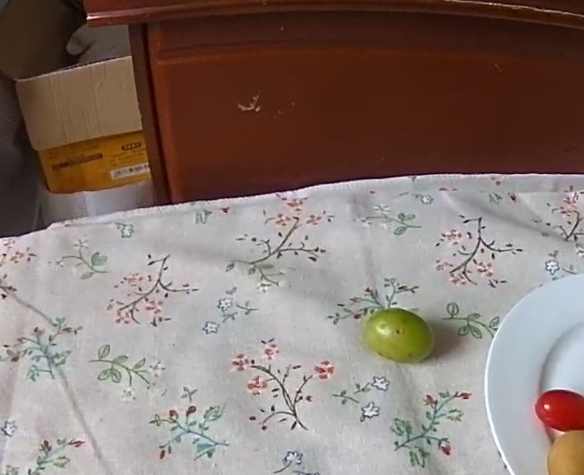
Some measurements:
The point at <527, 377> or the point at <566, 142>, farther from camera?
The point at <566, 142>
The point at <486, 267> closer than the point at <488, 162>? Write 1 for yes and 0 for no.
1
Tell me if the point at <135, 41> is beyond 870 mm from the camera. Write 1 for yes and 0 for no.
0
How far away from the viewer does the point at <70, 320> sit? Measure in millimeters.
350 mm
i need the depth for the point at <163, 189>
Measure in millimeters.
435 mm
Judging from the image, how far is the point at <527, 377> from the point at <70, 320>? Measure in millimeters.
265 mm
